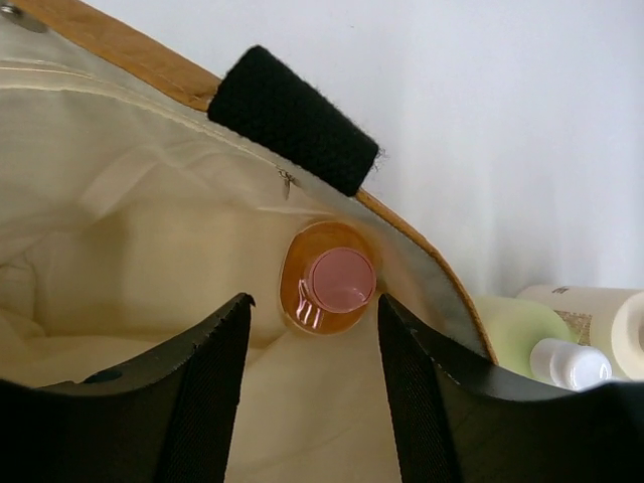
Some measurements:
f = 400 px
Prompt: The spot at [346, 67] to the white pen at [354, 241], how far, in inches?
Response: This photo doesn't show any white pen.

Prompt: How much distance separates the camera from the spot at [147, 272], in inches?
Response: I'd estimate 13.5 inches.

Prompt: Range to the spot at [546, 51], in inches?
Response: I'd estimate 16.9 inches.

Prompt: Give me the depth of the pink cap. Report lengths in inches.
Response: It's 7.0 inches away.

